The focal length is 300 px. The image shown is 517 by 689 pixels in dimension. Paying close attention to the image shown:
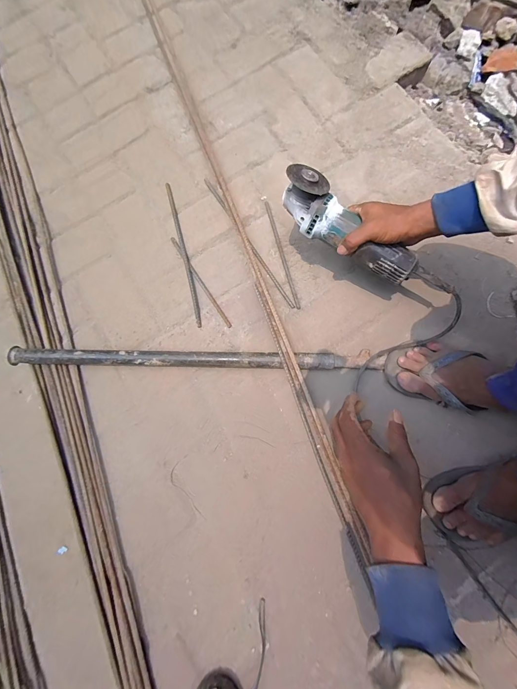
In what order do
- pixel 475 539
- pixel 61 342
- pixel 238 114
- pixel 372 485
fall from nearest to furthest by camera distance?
1. pixel 372 485
2. pixel 475 539
3. pixel 61 342
4. pixel 238 114

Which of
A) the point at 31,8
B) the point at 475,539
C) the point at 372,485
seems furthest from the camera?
the point at 31,8

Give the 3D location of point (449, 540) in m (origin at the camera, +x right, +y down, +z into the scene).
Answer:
(0.313, 0.314, 0.494)

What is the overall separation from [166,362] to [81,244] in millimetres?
330

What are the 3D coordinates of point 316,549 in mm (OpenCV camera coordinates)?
(98, 336, 515)

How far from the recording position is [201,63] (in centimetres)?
66.0

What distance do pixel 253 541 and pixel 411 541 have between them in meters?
0.307

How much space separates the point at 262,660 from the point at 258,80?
111.5cm

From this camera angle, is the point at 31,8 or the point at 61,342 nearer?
the point at 61,342

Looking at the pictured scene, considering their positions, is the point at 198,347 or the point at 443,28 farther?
the point at 443,28

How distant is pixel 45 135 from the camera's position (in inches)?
26.09

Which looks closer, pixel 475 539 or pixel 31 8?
pixel 475 539

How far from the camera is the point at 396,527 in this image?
0.989 ft

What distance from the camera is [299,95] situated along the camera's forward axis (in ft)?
2.113

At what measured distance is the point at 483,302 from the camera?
54.3 centimetres

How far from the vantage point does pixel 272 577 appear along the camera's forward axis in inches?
20.12

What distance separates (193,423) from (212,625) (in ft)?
1.026

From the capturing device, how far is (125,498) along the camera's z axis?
54.0 cm

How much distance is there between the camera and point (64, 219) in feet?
2.098

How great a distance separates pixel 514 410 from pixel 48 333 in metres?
0.811

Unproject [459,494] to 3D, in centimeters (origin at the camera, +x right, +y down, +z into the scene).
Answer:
(31.5, 23.1, 46.9)

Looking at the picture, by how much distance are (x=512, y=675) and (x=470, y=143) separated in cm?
100.8

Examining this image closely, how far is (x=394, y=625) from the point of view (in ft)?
0.902
